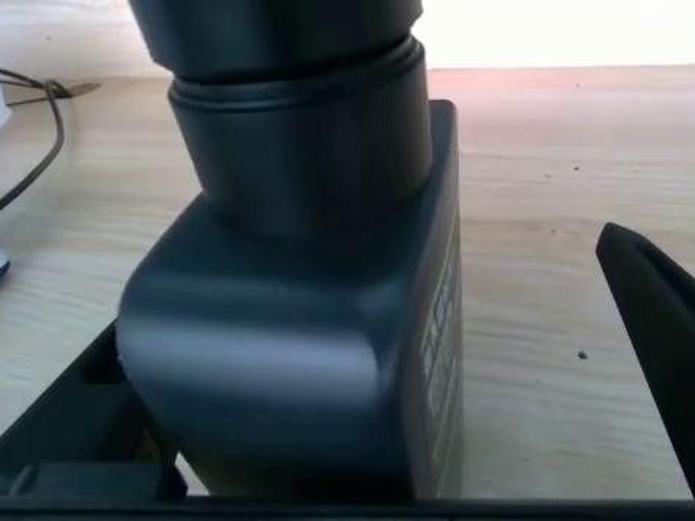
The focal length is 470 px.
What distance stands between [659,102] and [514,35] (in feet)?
0.39

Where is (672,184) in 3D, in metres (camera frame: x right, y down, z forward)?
(0.159, -0.037, 0.219)

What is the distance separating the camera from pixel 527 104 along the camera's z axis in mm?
306

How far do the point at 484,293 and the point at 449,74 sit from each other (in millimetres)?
240

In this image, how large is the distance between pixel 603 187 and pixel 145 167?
11.50 inches

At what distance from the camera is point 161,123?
0.40 meters

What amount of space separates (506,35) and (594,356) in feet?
0.92

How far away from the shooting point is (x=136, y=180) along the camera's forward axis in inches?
12.90

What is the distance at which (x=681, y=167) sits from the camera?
0.23m

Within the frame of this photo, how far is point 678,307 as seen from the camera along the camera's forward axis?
0.09 metres

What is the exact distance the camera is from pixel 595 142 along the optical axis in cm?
25.8

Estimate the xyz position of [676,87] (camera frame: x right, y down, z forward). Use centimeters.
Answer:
(21.3, -11.2, 29.0)

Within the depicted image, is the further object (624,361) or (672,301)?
(624,361)

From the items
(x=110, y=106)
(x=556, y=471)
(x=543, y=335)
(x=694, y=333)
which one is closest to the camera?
(x=694, y=333)

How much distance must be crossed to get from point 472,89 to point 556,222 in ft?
0.55

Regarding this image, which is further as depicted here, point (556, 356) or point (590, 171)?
point (590, 171)

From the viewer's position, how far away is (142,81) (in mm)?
508

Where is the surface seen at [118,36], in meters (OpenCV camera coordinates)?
(-0.236, -0.231, 0.507)

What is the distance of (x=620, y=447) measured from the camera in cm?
13.3

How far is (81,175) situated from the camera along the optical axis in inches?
13.82

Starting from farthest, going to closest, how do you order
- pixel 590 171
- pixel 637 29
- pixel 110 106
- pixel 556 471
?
pixel 110 106, pixel 637 29, pixel 590 171, pixel 556 471

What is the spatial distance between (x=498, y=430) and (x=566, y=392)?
0.088 ft
